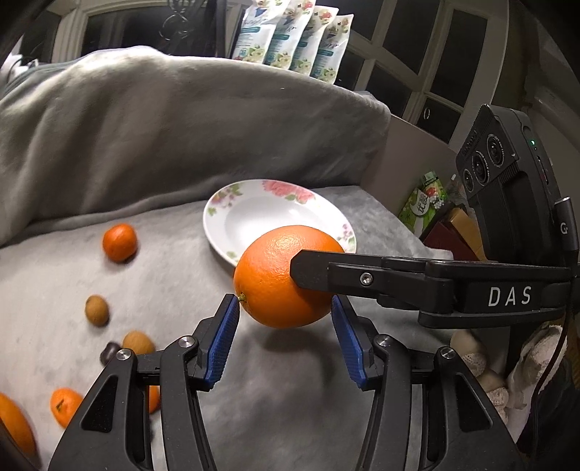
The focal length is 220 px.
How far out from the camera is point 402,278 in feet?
0.221

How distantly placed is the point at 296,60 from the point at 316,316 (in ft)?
1.702

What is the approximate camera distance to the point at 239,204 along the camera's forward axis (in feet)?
0.904

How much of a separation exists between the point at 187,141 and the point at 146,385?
0.823 feet

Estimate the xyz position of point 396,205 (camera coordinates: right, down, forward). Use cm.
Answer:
(37.2, -12.0, 68.2)

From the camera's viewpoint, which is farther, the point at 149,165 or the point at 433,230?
the point at 433,230

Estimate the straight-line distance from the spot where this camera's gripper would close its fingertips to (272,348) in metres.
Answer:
0.066

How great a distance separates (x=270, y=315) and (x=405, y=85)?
1939 millimetres

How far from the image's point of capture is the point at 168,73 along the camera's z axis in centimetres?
16.0

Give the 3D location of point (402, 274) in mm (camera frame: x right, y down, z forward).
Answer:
(40, 12, 69)

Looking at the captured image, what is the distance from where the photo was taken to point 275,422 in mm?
120

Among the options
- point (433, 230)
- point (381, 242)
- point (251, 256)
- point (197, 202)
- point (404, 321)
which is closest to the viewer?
point (251, 256)

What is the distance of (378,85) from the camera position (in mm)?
1177

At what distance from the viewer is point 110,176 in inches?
7.81

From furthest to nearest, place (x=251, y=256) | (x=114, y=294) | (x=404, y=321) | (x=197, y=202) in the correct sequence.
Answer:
1. (x=197, y=202)
2. (x=404, y=321)
3. (x=114, y=294)
4. (x=251, y=256)

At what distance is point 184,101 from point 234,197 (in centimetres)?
13.6

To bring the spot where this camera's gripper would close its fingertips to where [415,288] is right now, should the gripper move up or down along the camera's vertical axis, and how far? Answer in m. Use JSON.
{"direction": "up", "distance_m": 0.020}

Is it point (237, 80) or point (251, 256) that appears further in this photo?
point (237, 80)

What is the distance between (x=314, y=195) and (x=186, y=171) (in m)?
0.180

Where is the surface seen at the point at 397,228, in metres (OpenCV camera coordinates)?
(0.201, -0.022, 0.365)

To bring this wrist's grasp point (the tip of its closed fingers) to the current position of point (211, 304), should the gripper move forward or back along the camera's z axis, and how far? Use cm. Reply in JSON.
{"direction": "forward", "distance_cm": 5.4}

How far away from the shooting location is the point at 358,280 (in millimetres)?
83

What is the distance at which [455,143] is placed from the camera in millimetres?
1233

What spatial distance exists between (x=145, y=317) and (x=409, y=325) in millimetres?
261

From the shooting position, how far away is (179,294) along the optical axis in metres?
0.182

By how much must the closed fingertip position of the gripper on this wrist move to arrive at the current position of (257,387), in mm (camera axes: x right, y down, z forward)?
(-21, 75, 9)

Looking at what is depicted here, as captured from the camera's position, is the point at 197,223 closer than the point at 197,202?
Yes
